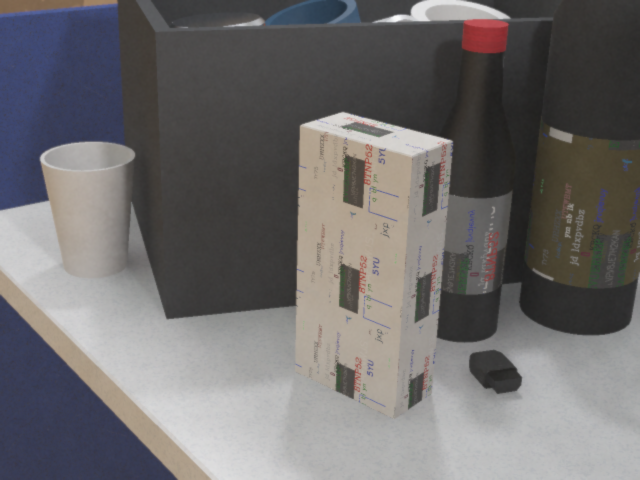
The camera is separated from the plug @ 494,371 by 674 mm.
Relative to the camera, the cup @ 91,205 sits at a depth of 787 mm.
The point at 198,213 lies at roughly 731 mm from the camera.
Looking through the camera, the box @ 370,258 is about 614 mm away.
